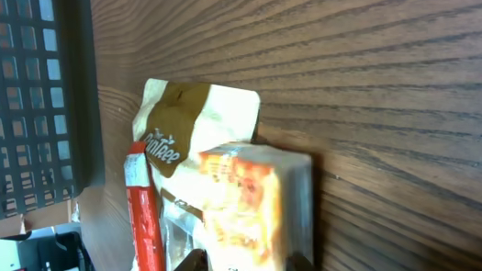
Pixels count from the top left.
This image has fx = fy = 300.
what's the in-plane offset to the snack bag at (257, 184) from the tool tip's line
Just 0.003 m right and 0.013 m up.
Forward distance along the approach axis, fingertips to the snack bag at (257, 184)?
Looks like 0.029 m.
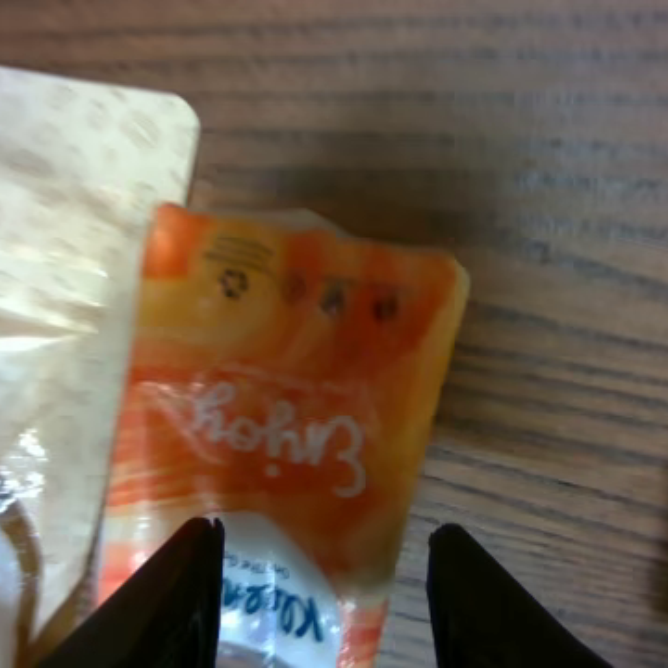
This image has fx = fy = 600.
what's the in-plane offset to the snack bag at (301, 318) from the tool tip's line
Just 0.004 m left and 0.035 m up.
Forward distance along the approach axis, fingertips to the snack bag at (301, 318)?
Looks like 0.012 m.
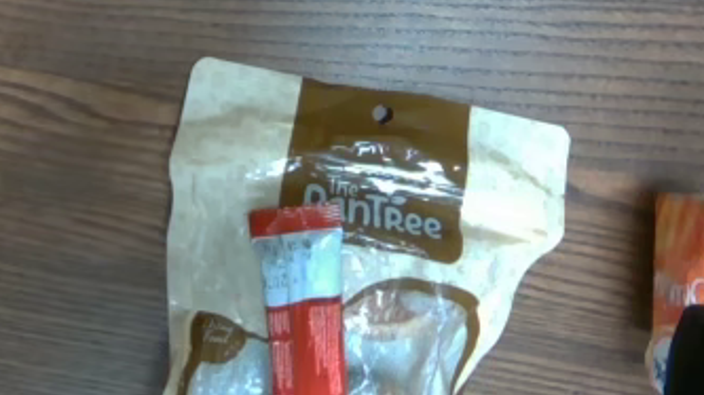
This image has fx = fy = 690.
Forward distance along the approach axis, fingertips to the snack bag at (436, 172)?
Looks like 0.154 m.
